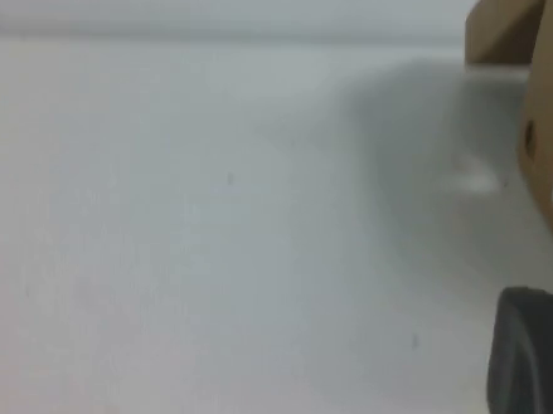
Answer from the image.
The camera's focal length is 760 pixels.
(1) Along the viewing direction, how far away is the surface at [488, 38]? Measure in inches. Reply in plain English.
Solution: 24.3 in.
(2) What distance is the surface at [397, 186] from the camera at? Measure in inches. Reply in plain English.
Solution: The camera is 20.5 in from the surface at [397, 186].
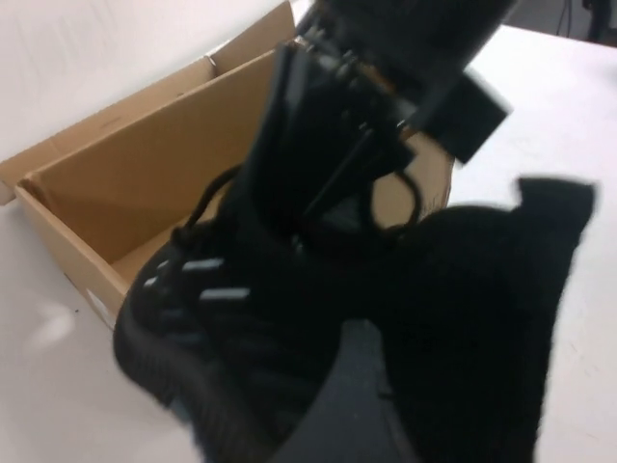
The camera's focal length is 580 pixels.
(3) Along the viewing direction, how far away is the surface at [107, 282]? Measure in inches. Reply in plain English.
Solution: 15.8 in.
(4) What distance is the surface at [366, 401] from the camera at? Measure in inches. Reply in plain English.
Solution: The camera is 3.1 in from the surface at [366, 401].
